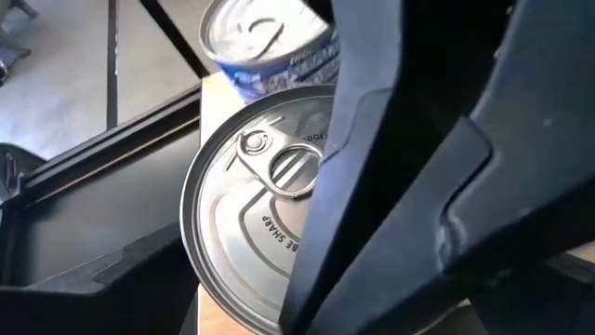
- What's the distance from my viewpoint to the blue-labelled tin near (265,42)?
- 16.9 centimetres.
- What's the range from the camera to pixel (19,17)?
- 269.2 centimetres.
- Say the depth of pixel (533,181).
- 3.1 centimetres.
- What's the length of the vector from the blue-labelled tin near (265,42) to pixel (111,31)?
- 265.2 centimetres.
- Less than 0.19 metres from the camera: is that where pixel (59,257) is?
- No.
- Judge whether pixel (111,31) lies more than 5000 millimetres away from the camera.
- No.
